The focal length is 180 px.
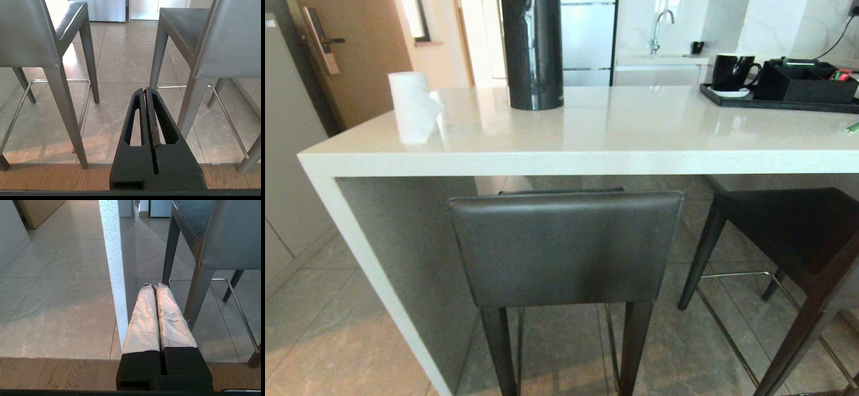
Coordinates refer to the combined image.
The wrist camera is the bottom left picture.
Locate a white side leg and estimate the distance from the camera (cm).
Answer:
(112,267), 47.4 cm

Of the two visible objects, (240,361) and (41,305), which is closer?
(240,361)

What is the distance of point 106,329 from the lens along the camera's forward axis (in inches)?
37.78

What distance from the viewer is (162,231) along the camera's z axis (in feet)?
5.93

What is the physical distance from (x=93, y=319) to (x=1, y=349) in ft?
1.55

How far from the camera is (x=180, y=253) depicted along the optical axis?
1.49 m

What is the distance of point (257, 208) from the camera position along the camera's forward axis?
1.032ft

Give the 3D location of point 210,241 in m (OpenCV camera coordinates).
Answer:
(0.173, -0.121, 0.370)

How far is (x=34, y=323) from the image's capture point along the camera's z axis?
100.4cm

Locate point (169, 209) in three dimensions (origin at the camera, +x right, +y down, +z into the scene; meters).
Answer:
(0.443, -1.015, 2.003)

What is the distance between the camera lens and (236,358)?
0.81 meters

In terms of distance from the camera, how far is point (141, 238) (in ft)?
5.63

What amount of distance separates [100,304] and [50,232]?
4.077 ft

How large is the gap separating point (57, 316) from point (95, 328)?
9.77 inches

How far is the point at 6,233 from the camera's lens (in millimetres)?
1429

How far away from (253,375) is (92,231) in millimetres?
1798

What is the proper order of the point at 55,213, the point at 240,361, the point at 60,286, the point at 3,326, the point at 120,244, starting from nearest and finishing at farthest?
the point at 120,244 → the point at 240,361 → the point at 3,326 → the point at 60,286 → the point at 55,213

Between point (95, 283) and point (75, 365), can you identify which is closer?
point (75, 365)
